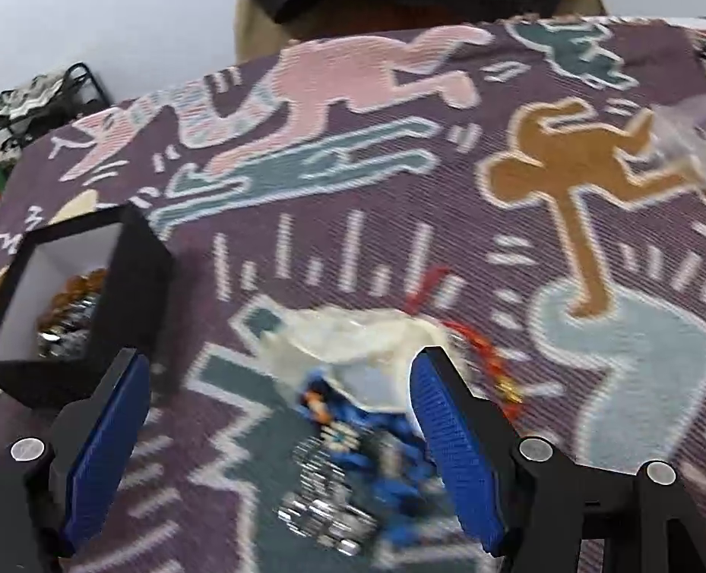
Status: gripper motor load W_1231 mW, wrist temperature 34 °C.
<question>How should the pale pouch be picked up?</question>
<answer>gently, without spilling the beads</answer>
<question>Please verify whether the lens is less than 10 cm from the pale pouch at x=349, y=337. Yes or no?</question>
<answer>No.</answer>
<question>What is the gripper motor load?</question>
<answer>W_1231 mW</answer>
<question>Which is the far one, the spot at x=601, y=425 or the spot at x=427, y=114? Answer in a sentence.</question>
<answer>My answer is the spot at x=427, y=114.</answer>
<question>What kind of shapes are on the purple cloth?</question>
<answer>figures</answer>
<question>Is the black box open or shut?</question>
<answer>open</answer>
